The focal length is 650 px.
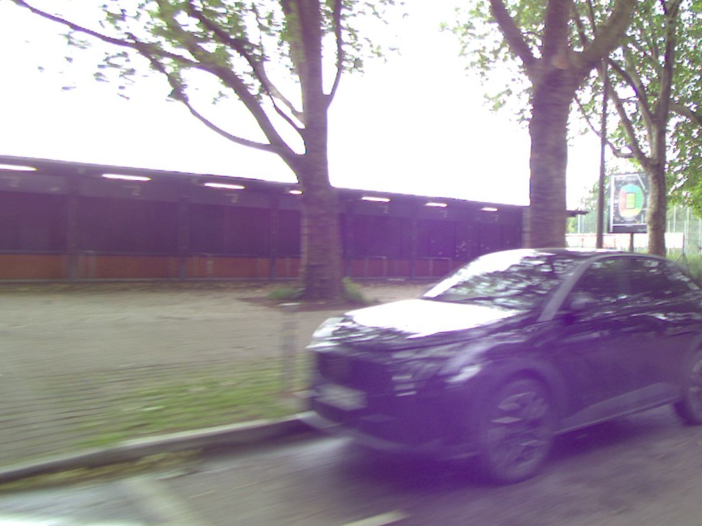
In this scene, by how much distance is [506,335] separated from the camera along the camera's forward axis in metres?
4.30

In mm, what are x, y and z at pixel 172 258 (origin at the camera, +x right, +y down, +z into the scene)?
(-5717, -135, 22255)

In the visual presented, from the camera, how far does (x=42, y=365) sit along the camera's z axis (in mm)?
7835

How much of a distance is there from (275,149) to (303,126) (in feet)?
2.74

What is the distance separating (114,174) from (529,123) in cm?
1457

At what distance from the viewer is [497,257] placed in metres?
6.06

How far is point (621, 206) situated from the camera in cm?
2976

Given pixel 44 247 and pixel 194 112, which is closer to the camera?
pixel 194 112

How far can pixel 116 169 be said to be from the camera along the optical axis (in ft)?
63.1

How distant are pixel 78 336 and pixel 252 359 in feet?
9.94

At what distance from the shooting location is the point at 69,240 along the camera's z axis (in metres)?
19.3

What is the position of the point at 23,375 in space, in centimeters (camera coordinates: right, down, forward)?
(-334, 112, 727)

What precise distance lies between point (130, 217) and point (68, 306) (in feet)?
27.8

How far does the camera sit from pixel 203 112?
14.4m

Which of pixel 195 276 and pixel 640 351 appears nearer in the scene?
pixel 640 351

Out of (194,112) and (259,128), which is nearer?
(194,112)

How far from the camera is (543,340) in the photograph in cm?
461

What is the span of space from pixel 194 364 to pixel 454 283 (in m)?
3.56

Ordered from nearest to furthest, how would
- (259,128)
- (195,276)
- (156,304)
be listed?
(156,304) → (259,128) → (195,276)

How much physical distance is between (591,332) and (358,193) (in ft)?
62.0

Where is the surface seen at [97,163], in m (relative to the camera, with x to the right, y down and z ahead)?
(-6.73, -2.59, 18.69)

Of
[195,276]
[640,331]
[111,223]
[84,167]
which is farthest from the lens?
[195,276]

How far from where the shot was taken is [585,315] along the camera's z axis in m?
4.83
